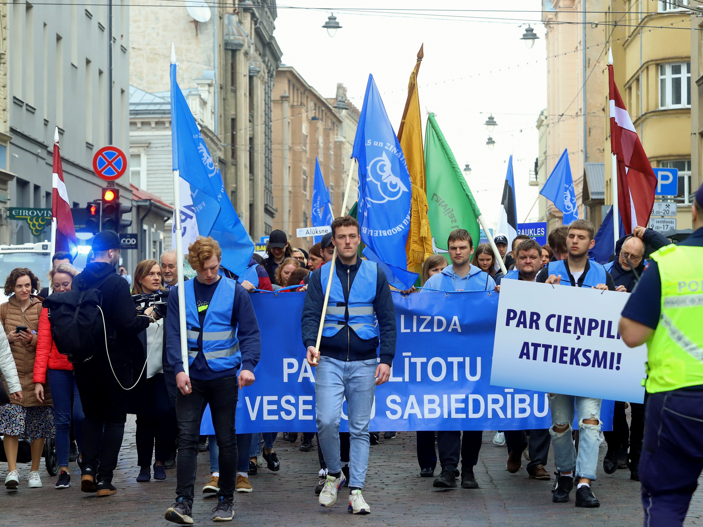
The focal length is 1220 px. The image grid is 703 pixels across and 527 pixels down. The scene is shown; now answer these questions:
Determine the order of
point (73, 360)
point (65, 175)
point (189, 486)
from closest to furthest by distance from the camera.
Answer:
point (189, 486) → point (73, 360) → point (65, 175)

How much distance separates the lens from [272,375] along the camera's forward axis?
986cm

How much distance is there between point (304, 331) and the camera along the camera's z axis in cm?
834

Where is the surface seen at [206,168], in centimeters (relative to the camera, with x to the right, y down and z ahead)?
(-110, -72, 931)

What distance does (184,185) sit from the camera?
9096mm

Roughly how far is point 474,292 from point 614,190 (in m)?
1.42

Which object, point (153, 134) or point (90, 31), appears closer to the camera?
point (90, 31)

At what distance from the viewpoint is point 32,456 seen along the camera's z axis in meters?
10.2

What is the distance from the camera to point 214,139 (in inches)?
2791

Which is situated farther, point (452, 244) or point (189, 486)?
point (452, 244)

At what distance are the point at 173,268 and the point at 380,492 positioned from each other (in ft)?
9.40

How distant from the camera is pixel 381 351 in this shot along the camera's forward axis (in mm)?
8313

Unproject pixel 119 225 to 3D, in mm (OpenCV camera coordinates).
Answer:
(-3960, -651, 21030)

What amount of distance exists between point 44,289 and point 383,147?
4.87m

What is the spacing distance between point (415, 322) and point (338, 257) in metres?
1.54

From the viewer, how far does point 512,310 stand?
9.03m

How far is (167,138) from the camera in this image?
62.5 meters

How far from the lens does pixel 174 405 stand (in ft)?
28.6

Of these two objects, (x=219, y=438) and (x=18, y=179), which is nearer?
(x=219, y=438)

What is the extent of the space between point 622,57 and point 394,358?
136 feet

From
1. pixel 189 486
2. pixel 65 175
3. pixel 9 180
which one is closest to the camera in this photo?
pixel 189 486

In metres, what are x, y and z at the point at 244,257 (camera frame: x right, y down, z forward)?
(-0.87, -0.05, 9.93)

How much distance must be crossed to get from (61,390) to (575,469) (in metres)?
4.21
